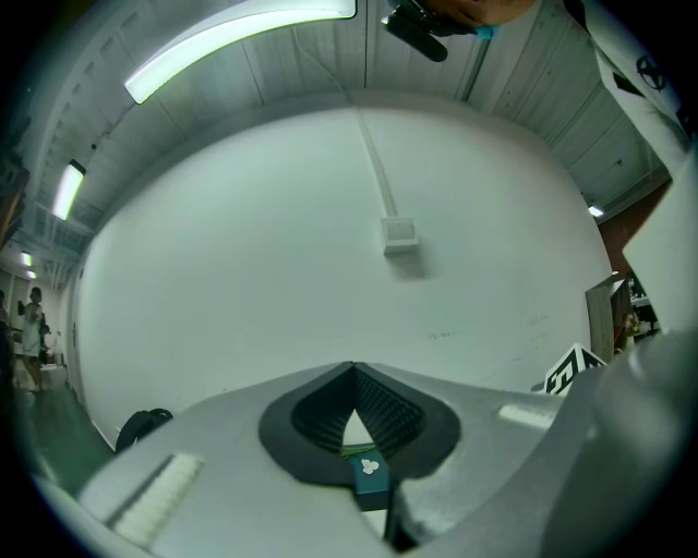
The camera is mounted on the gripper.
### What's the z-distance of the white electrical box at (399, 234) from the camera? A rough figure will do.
38 centimetres

